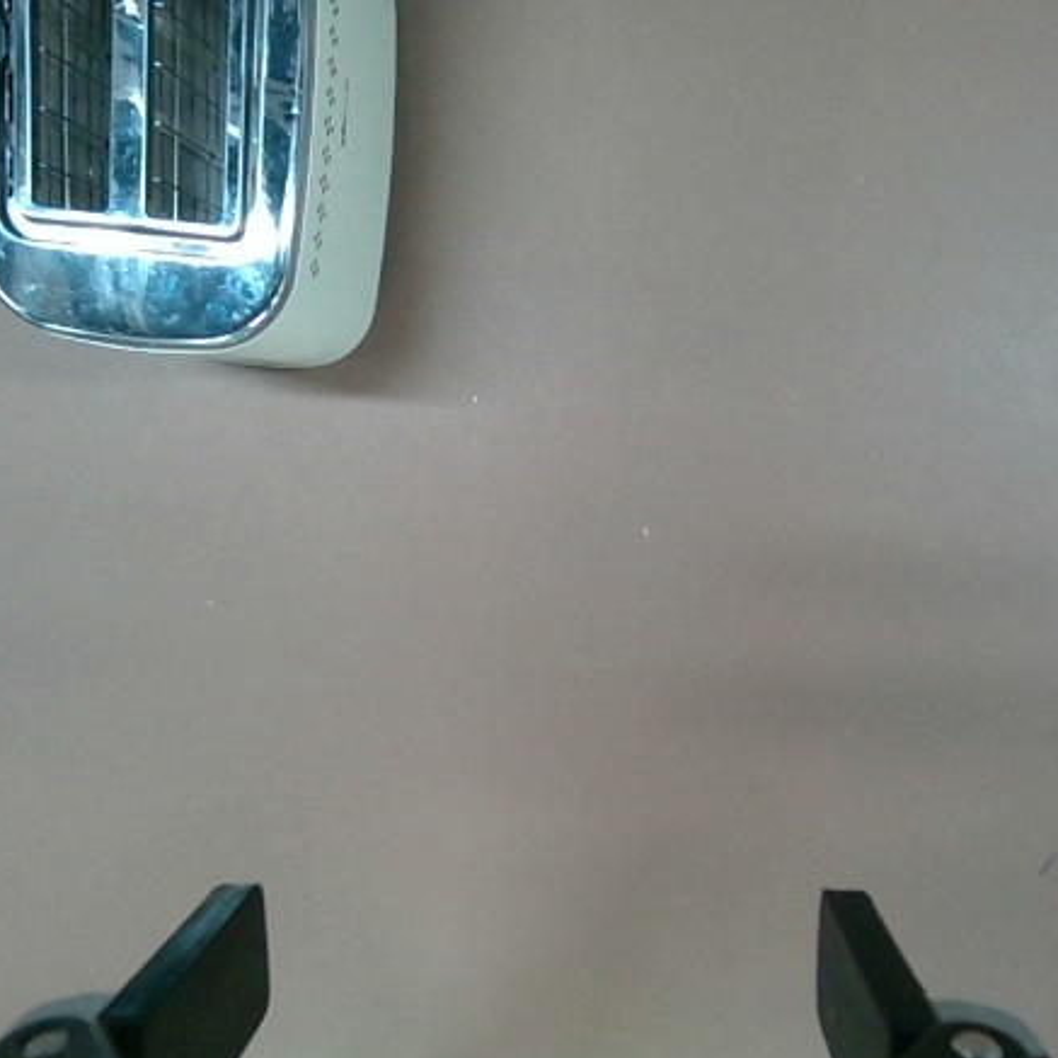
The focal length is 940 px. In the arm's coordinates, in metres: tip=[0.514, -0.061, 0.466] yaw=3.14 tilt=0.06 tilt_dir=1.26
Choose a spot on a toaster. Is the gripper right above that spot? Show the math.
Toaster: pixel (182, 158)
Spot straight below the gripper: (598, 583)
Gap right in the image: about -0.193 m
Gap up in the image: about 0.234 m
Image right, in the arm's axes = (cos(yaw), sin(yaw)) = (cos(3.14), sin(3.14)) = (-1.000, 0.002)
Image up, in the arm's axes = (-sin(yaw), cos(yaw)) = (-0.002, -1.000)
Move = gap right * image right + gap up * image up = -0.193 * (-1.000, 0.002) + 0.234 * (-0.002, -1.000) = (0.193, -0.234) m
Goal = tip + move = (0.514, -0.061) + (0.193, -0.234) = (0.707, -0.295) m
Distance to move = sqrt(0.193^2 + (-0.234)^2) = 0.303 m
Lined up (within 0.02 m)? 0.303 >= 0.02, so no
